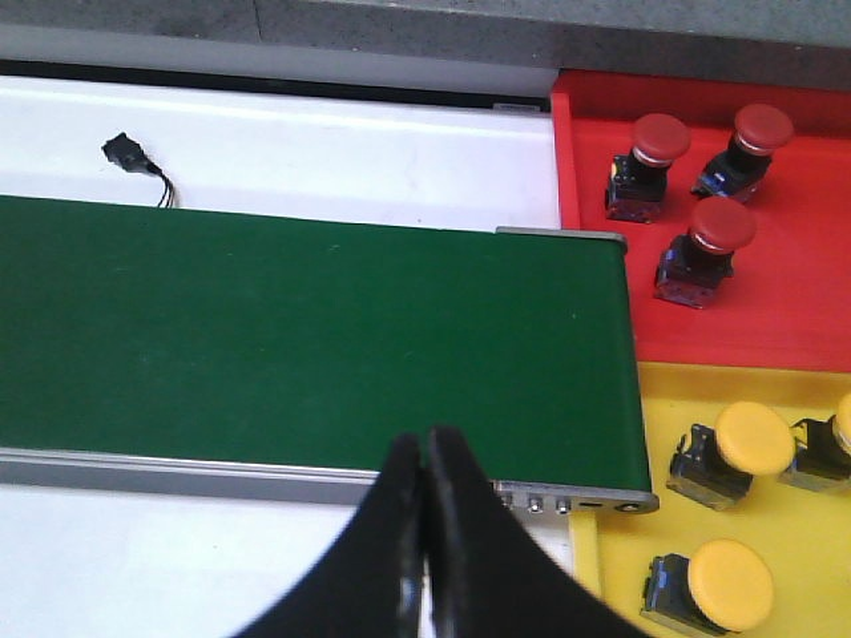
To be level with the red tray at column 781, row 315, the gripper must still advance 311 millimetres.
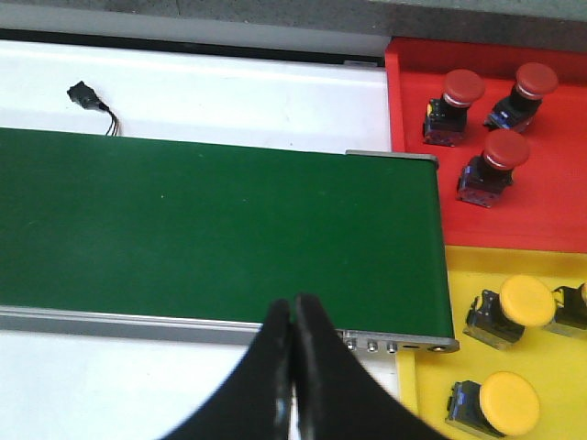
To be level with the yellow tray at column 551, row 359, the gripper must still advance 199 millimetres.
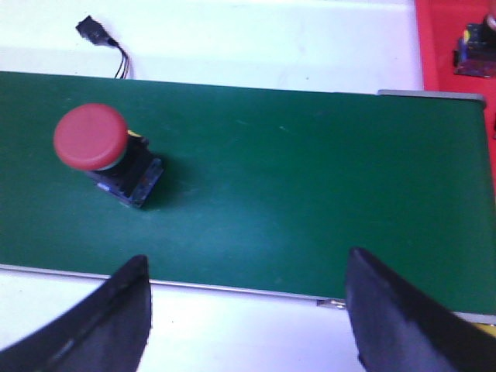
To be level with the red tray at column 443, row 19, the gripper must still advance 315 millimetres.
